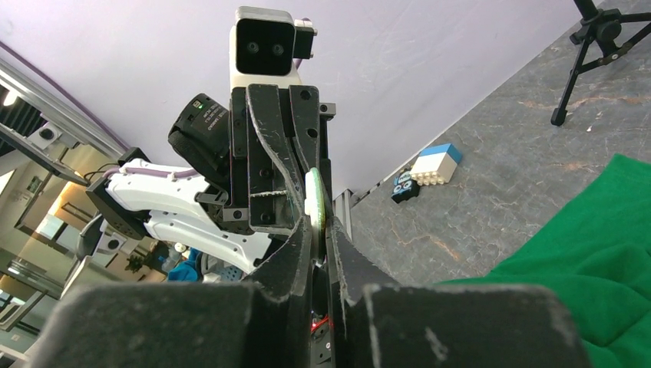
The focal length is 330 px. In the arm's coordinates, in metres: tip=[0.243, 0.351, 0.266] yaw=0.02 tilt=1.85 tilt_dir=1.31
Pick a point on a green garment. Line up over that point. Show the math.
Green garment: pixel (611, 253)
Spot straight below the gripper: below the image
Offset right in the image ~ 0.105 m
Offset up in the image ~ 0.077 m
Image right, in the arm's axes = (cos(yaw), sin(yaw)) = (cos(0.02), sin(0.02)) = (1.000, 0.020)
Image up, in the arm's axes = (-sin(yaw), cos(yaw)) = (-0.020, 1.000)
Move = offset right * image right + offset up * image up = 0.105 * (1.000, 0.020) + 0.077 * (-0.020, 1.000) = (0.103, 0.079) m
Target = tip + move = (0.243, 0.351) + (0.103, 0.079) = (0.346, 0.430) m
Distance to move = sqrt(0.103**2 + 0.079**2) = 0.130 m
Already lined up (within 0.02 m)? 0.130 >= 0.02, so no
